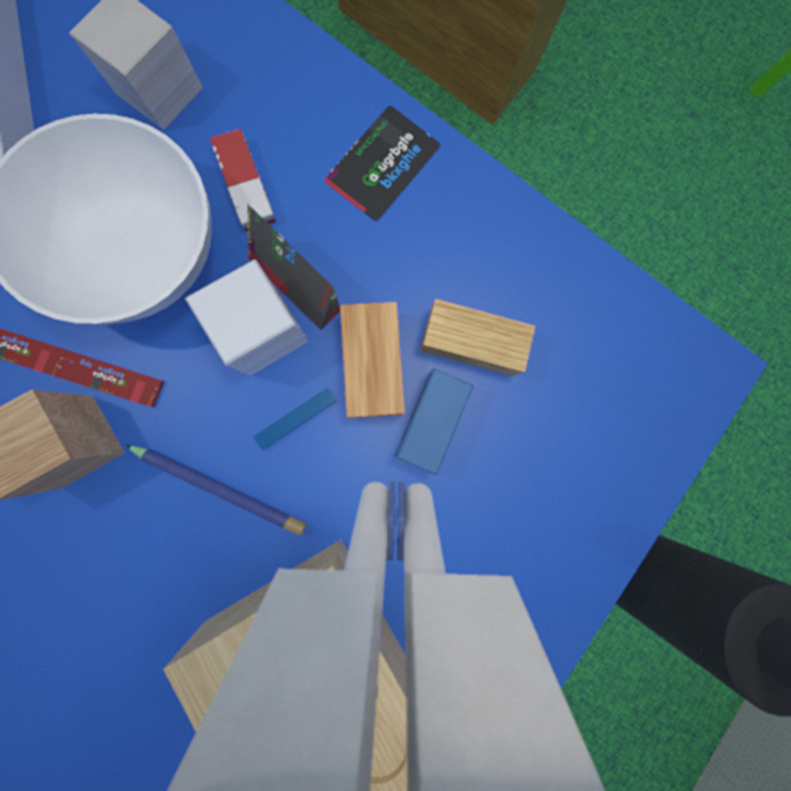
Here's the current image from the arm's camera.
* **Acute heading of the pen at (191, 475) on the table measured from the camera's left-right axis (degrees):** 26
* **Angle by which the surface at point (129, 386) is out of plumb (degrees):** 90
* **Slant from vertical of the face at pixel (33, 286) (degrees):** 22
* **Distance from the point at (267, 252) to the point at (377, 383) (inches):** 5
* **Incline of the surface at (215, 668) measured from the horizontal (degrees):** 0
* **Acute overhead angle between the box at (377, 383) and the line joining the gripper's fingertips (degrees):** 84
